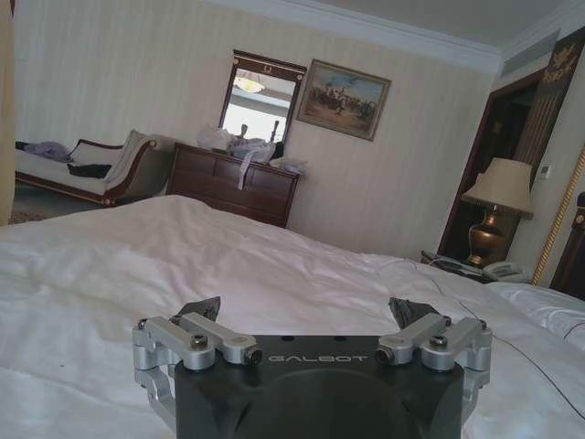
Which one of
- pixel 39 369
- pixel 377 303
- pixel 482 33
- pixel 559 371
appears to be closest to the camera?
pixel 39 369

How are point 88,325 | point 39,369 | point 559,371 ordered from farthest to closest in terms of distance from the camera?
point 559,371 > point 88,325 > point 39,369

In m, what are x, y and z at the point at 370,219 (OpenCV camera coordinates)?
(0.858, -0.033, 3.721)

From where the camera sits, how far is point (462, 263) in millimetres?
2315

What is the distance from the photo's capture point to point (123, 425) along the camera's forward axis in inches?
14.26

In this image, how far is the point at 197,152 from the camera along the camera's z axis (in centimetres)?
325.5

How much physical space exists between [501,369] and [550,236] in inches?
72.78

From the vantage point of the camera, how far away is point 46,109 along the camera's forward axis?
3825mm

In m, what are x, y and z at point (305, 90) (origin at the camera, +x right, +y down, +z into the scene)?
(0.178, -1.326, 3.580)

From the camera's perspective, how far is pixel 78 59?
3.728 metres

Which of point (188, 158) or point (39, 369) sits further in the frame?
point (188, 158)

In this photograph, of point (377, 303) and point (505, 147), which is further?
point (505, 147)

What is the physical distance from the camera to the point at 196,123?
372.0 centimetres

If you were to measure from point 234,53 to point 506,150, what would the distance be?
277.9 centimetres

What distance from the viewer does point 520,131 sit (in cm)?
323.6

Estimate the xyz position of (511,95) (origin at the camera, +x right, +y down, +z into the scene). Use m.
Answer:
(1.970, -1.118, 3.120)

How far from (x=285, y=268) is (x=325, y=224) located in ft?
8.699

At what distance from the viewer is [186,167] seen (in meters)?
3.290

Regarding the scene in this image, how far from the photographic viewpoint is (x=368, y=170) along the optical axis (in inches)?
143.97

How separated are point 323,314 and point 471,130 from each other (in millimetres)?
3399

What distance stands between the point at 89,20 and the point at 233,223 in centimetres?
346.1

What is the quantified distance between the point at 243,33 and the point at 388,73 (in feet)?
4.910
